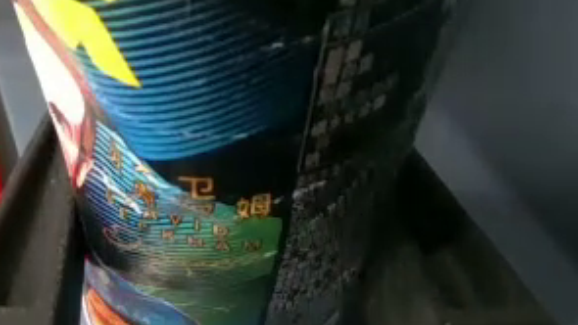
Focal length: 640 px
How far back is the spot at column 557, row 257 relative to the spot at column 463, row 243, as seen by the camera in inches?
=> 4.2 inches
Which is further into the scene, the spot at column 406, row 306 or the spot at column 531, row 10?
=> the spot at column 531, row 10
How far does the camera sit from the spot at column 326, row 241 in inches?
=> 3.5 inches
